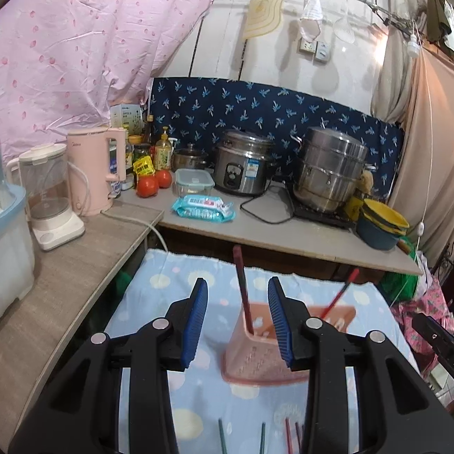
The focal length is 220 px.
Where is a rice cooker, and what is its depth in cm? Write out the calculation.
Pixel: (243, 164)
Endpoints: (238, 195), (250, 133)
Size in the image = √((250 - 238)² + (195 - 133)²) = 63 px
Actual size ≈ 26.1 cm
Distance from the camera = focal length · actual size / size in the image = 220 · 26.1 / 63 = 91.1 cm
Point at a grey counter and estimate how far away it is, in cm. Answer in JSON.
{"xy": [271, 231], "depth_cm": 71.0}
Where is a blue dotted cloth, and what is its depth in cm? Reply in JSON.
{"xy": [181, 276], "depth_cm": 47.0}
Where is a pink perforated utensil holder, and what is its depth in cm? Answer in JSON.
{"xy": [264, 346], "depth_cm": 22.2}
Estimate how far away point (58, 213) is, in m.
0.40
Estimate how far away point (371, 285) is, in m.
0.59
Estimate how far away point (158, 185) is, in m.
0.77
